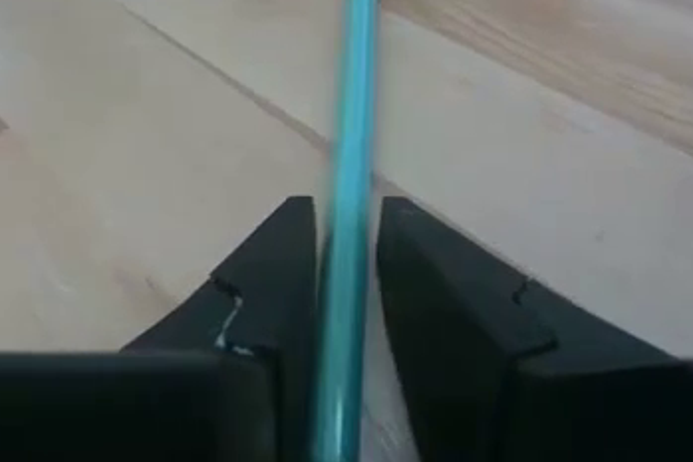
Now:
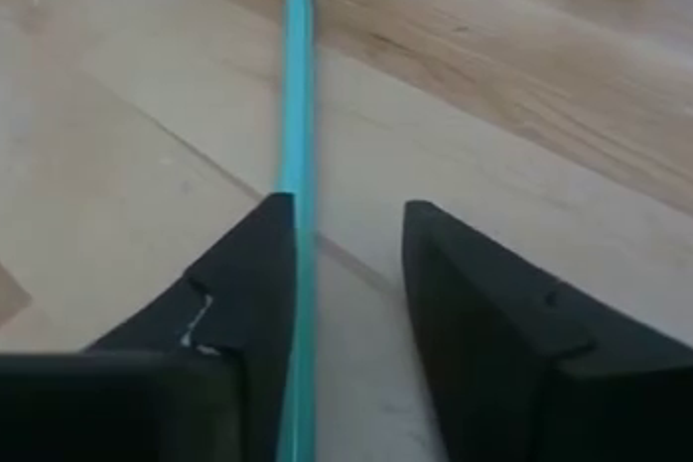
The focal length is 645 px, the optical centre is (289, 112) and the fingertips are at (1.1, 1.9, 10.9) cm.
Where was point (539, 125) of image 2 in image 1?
[457, 27]
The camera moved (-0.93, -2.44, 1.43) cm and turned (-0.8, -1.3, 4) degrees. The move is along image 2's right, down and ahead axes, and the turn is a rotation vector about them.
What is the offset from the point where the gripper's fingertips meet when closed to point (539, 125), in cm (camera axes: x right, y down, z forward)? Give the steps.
Match in image 1: (457, 27)
Lens distortion: small
Without the rotation = (457, 27) rotated by (0.8, 1.3, -4) degrees = (466, 5)
Disparity in y = 5 - 125 = -120 px
Pixels from centre = 5 - 112 = -107 px
Depth = (focal length * move down - pixels from centre * move ahead) / disparity = (645 * (-2.44) - (-107) * 1.43) / (-120) = (-1573.8 - (-153.01)) / (-120) = -1420.79 / (-120) = 11.8 cm
Right of the camera = (x - centre x) * depth / focal length = (539 - 289) * 11.8 / 645 = 4.6 cm
Down from the camera = (y - centre y) * depth / focal length = (125 - 112) * 11.8 / 645 = 0.2 cm
From the fingertips = (right, down, depth) - fingertips = (4.6, 0.2, 11.8) - (1.1, 1.9, 10.9) = (3.5, -1.7, 0.9) cm
Is that point where the fingertips would close? maybe
